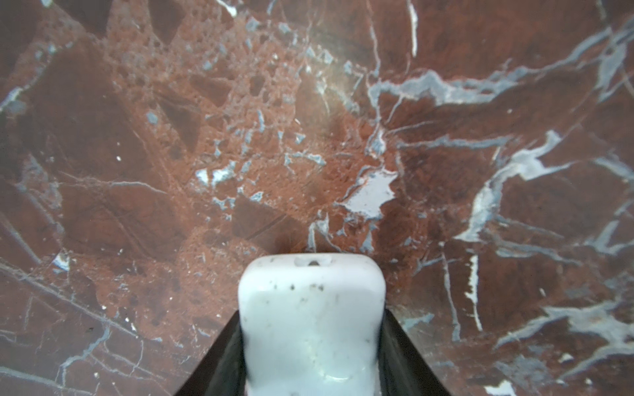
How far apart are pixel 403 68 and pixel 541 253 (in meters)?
0.079

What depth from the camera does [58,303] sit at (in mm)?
135

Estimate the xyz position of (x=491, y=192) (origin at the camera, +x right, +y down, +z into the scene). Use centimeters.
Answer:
(6.2, -0.1, 7.8)

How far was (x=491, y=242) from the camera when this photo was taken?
0.082 m

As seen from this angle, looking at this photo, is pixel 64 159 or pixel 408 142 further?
pixel 64 159

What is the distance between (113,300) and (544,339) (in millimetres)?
209

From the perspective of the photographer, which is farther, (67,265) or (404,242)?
(67,265)

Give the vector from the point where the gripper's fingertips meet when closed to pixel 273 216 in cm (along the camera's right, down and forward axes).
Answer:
(-1.7, -4.3, 0.1)

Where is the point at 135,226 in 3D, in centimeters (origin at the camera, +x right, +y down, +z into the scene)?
(-8.9, 1.3, 11.0)

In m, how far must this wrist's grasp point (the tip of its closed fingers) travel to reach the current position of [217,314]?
0.054

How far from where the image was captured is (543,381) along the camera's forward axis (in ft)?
0.303

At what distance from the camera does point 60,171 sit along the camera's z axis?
0.109 meters

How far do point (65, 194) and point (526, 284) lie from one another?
21.1 cm

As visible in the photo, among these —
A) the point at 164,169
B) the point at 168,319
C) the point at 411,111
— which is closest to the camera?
the point at 411,111

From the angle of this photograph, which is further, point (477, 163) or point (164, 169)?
point (164, 169)

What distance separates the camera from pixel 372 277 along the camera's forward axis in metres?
0.077

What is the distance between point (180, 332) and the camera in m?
0.123

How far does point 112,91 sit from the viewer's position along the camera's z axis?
3.69 inches

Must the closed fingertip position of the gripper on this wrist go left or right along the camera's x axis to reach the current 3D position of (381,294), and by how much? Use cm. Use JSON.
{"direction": "right", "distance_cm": 2.3}

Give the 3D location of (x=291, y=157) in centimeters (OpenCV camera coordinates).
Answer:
(-1.0, -1.5, 8.7)

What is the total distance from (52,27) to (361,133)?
0.434 ft

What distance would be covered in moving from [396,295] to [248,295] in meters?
0.061

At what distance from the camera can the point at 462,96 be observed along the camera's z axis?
2.85 inches

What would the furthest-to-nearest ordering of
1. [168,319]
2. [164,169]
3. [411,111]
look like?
[168,319] > [164,169] > [411,111]

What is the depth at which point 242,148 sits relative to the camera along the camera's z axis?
9.0 cm

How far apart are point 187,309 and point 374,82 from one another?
0.442ft

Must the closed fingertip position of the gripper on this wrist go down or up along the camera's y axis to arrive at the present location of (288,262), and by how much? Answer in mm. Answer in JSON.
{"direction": "up", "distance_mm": 29}
